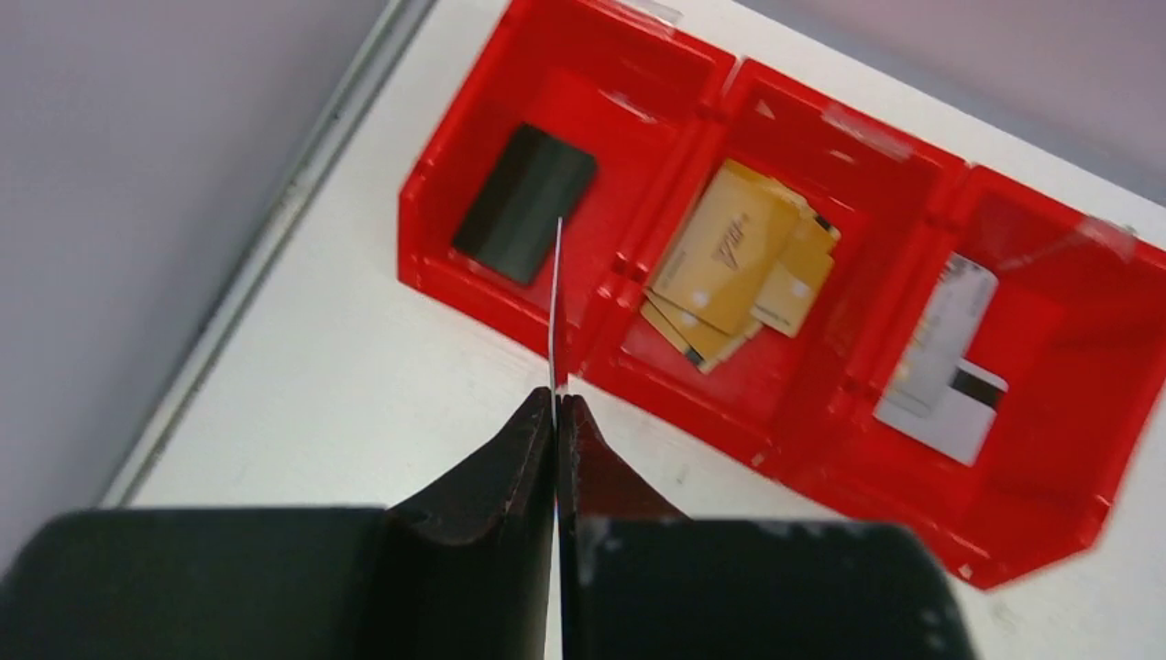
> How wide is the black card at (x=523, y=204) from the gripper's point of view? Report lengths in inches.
Edge to edge, the black card at (x=523, y=204) spans 2.0 in.
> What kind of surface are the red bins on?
a plain white surface
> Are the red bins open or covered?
open
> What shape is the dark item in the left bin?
a flat rectangle
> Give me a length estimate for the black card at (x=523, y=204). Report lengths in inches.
From one end to the other, the black card at (x=523, y=204) is roughly 3.5 in.
